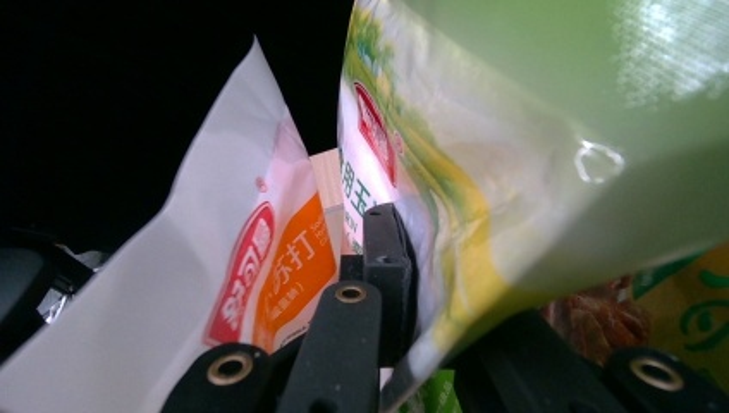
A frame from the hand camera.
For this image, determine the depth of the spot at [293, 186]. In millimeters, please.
152

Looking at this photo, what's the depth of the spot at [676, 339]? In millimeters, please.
123

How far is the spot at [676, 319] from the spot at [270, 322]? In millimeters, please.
146

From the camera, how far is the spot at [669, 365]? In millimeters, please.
55

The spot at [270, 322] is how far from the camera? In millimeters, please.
152

